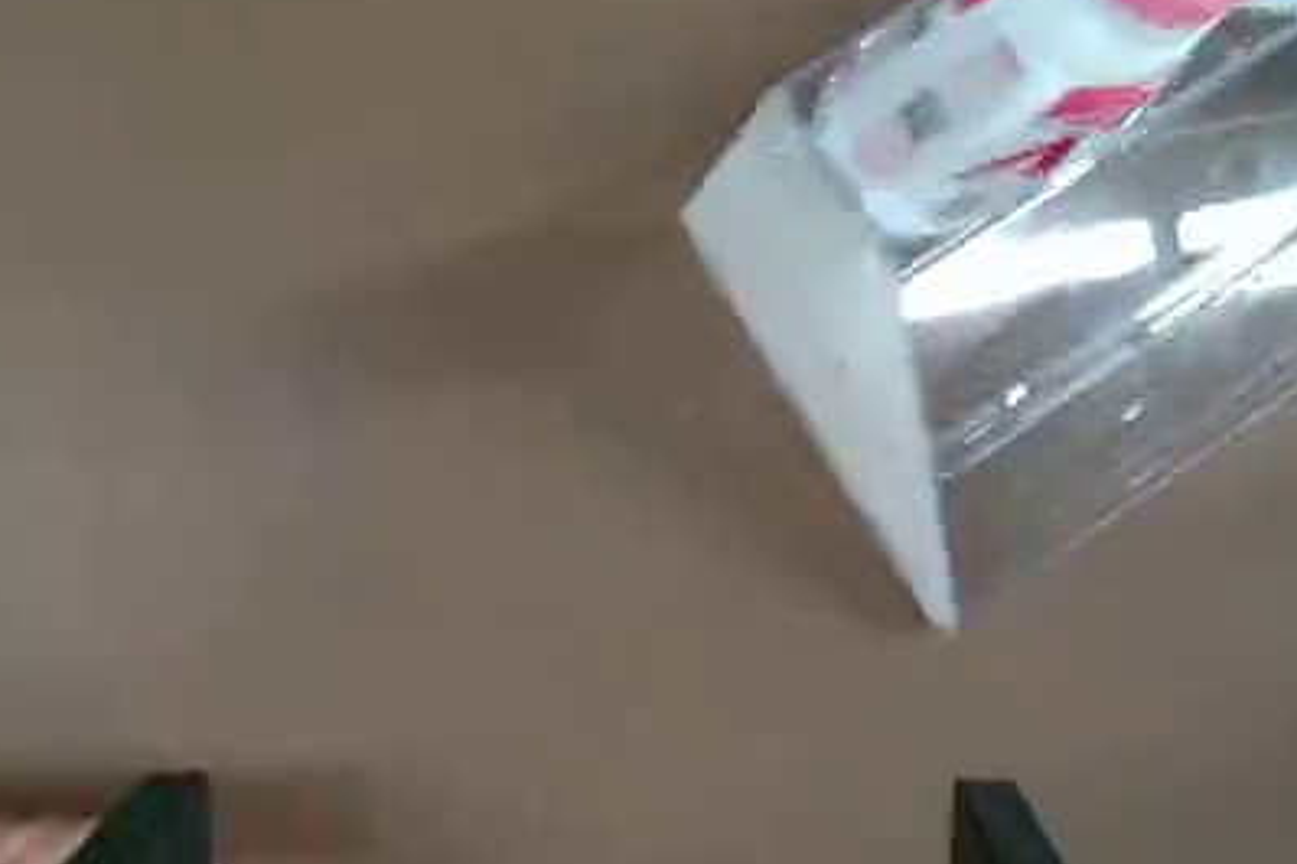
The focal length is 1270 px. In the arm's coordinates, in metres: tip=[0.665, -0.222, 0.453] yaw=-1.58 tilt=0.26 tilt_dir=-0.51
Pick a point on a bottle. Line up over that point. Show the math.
Bottle: at (959, 105)
Where the gripper would land: (536, 587)
Gap right in the image ≈ 0.099 m
Gap up in the image ≈ 0.136 m
Image right, in the arm's axes = (cos(yaw), sin(yaw)) = (cos(-1.58), sin(-1.58)) = (-0.009, -1.000)
Image up, in the arm's axes = (-sin(yaw), cos(yaw)) = (1.000, -0.009)
Move = gap right × image right + gap up × image up = 0.099 × (-0.009, -1.000) + 0.136 × (1.000, -0.009) = (0.135, -0.100) m
Target = tip + move = (0.665, -0.222) + (0.135, -0.100) = (0.800, -0.322) m
Length of the move = √(0.135² + (-0.100)²) = 0.168 m
Lined up before the move (within 0.02 m)? 0.168 ≥ 0.02, so no
